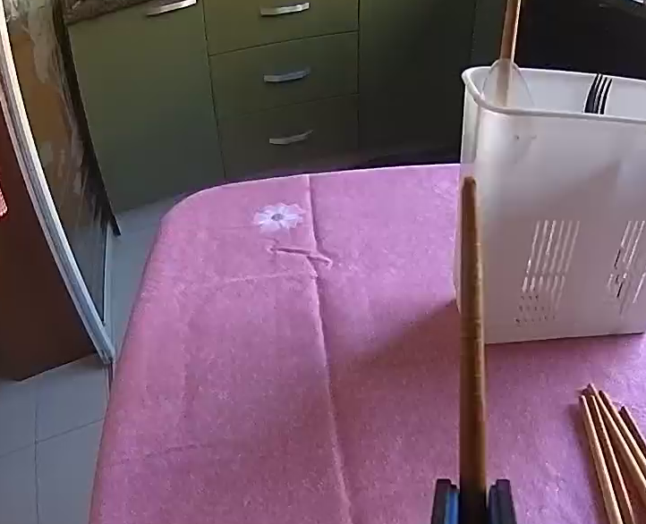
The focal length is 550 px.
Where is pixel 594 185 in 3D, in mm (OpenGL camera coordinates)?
(130, 42, -246)

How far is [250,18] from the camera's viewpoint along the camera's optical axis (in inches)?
60.58

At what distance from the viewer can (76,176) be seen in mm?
1447

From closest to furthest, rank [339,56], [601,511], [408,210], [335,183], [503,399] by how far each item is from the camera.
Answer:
1. [601,511]
2. [503,399]
3. [408,210]
4. [335,183]
5. [339,56]

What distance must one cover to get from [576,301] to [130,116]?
1.594 m

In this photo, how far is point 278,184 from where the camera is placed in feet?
1.661

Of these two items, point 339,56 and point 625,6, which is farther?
point 339,56

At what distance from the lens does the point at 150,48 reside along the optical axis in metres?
1.500

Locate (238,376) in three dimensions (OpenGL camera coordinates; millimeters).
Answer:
(-53, -67, -329)

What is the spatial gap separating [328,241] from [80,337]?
111.7 centimetres

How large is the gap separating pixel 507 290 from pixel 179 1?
4.899 ft

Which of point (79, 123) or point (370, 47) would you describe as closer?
point (79, 123)

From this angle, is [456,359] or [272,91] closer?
[456,359]

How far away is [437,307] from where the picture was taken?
358mm

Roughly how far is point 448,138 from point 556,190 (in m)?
1.840

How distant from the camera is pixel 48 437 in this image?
3.927 feet

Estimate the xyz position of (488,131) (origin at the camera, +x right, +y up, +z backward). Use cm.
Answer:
(7.2, 6.1, -23.8)

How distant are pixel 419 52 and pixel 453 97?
0.789 ft

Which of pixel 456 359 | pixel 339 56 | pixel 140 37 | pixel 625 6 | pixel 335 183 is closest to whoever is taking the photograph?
pixel 456 359

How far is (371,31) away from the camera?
5.465 ft

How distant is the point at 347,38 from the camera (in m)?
1.657

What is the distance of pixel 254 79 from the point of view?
1.666 m

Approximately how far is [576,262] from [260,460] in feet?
0.666
